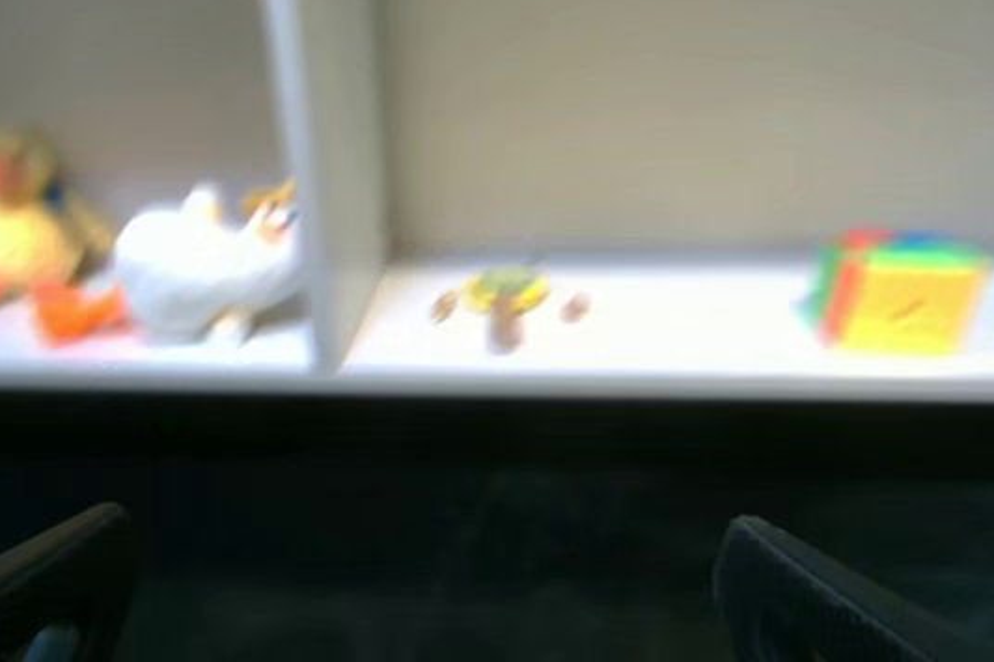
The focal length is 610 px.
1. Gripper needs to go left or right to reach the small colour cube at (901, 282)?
Easy: right.
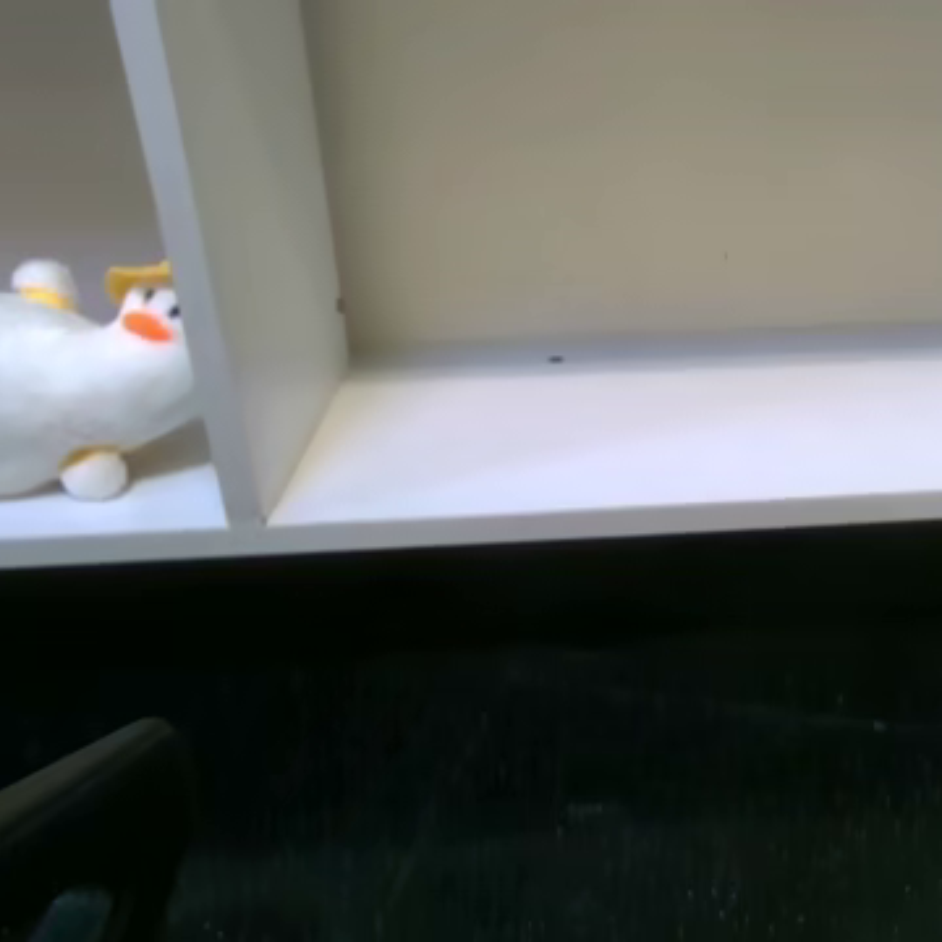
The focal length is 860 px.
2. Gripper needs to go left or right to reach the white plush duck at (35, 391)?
Easy: left.
